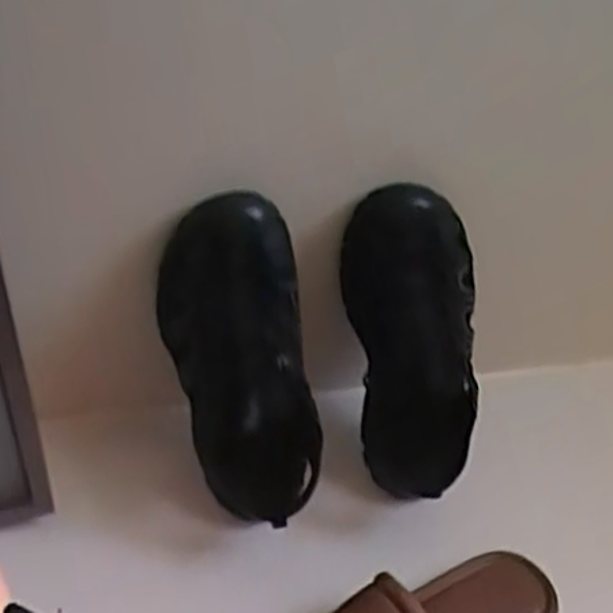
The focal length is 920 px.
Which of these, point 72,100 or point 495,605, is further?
point 495,605

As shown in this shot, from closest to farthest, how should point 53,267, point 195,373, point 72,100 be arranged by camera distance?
point 72,100 → point 195,373 → point 53,267

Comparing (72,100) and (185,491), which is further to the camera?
(185,491)

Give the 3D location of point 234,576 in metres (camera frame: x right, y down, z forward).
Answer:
(-0.065, 0.247, 0.837)

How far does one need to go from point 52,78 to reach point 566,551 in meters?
0.593

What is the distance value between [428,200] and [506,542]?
311 millimetres

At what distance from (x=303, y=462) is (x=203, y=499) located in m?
0.281

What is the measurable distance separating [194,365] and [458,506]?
266mm

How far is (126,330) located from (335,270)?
20.8 centimetres

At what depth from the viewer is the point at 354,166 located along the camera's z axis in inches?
36.72

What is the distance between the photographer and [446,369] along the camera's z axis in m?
0.809

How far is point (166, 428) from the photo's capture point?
0.949 metres

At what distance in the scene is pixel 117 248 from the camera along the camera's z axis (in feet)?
2.615

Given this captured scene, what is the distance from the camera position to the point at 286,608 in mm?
814

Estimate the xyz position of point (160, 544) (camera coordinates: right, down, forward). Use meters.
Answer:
(-0.136, 0.221, 0.854)

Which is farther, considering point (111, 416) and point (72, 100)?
point (111, 416)

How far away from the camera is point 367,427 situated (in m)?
0.829

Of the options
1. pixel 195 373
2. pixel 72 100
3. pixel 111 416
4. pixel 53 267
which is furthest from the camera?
pixel 111 416

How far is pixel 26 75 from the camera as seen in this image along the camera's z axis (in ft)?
2.015

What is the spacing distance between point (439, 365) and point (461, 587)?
196 mm

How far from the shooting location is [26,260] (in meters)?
0.861

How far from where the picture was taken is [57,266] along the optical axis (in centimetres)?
85.2

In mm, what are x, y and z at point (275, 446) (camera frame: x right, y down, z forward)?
(-24, 111, 730)
